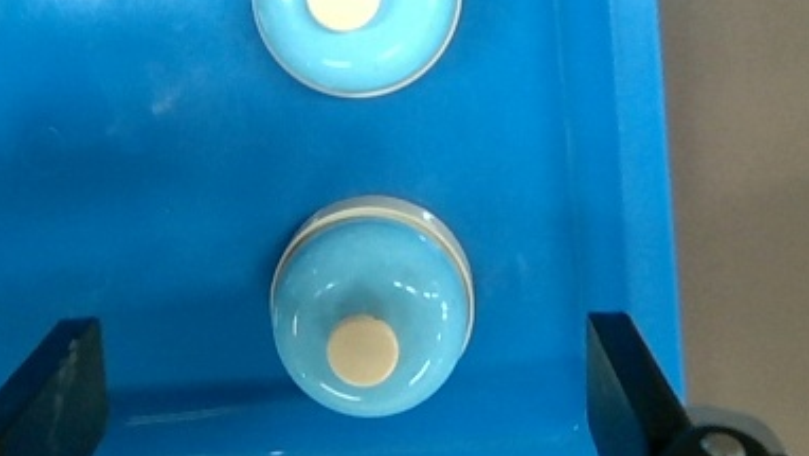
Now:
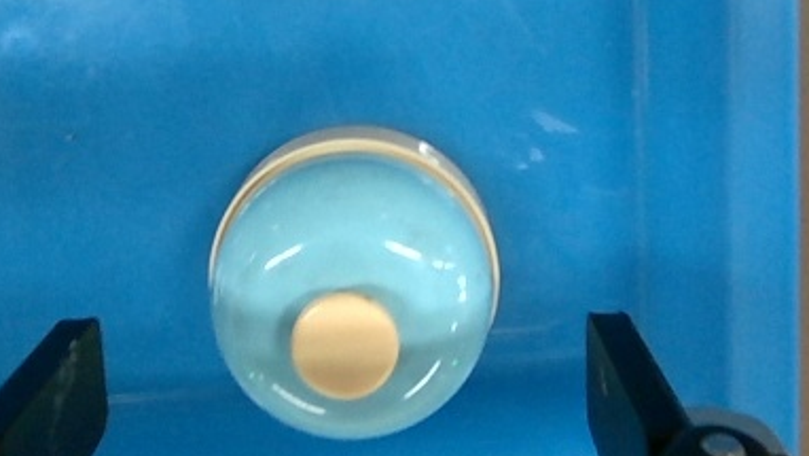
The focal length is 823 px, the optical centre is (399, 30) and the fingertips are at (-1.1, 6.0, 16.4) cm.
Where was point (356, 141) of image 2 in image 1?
[369, 208]
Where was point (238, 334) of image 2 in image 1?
[291, 345]
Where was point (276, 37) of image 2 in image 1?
[311, 135]
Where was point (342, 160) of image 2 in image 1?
[359, 222]
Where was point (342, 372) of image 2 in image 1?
[361, 369]
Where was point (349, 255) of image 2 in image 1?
[365, 290]
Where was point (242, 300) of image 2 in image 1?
[293, 321]
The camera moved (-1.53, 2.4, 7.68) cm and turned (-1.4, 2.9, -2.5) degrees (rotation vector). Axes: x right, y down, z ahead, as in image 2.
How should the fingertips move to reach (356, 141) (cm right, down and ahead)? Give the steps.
Same point in image 1: (369, 208)
Lens distortion: small
Corrected for the turn = (369, 208) rotated by (1.4, -2.9, 2.5) degrees = (320, 185)
Disparity in y = 185 − 141 = 44 px
Pixels from centre = 185 − 30 = 155 px
Depth = (focal length × move down − pixels from centre × move ahead) / disparity = (823 × 2.4 − 155 × 7.68) / 44 = (1975.2 − 1190.4) / 44 = 784.8 / 44 = 17.8 cm
Right of the camera = (x − centre x) × depth / focal length = (356 − 399) × 17.8 / 823 = -0.9 cm
Down from the camera = (y − centre y) × depth / focal length = (141 − 30) × 17.8 / 823 = 2.4 cm
Offset = (right, down, depth) − fingertips = (-0.9, 2.4, 17.8) − (-1.1, 6.0, 16.4) = (0.2, -3.6, 1.4) cm
Between the fingers? no
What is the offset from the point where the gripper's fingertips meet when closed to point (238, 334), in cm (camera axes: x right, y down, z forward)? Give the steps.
Same point in image 1: (291, 345)
Lens distortion: small, but the shift is too small to rely on once the turn is undone
Depth ≈ 15.7 cm
Right of the camera = (x − centre x) × depth / focal length = (238 − 399) × 15.7 / 823 = -3.1 cm
Down from the camera = (y − centre y) × depth / focal length = (334 − 30) × 15.7 / 823 = 5.8 cm
Offset = (right, down, depth) − fingertips = (-3.1, 5.8, 15.7) − (-1.1, 6.0, 16.4) = (-2.0, -0.2, -0.7) cm
Between the fingers? maybe
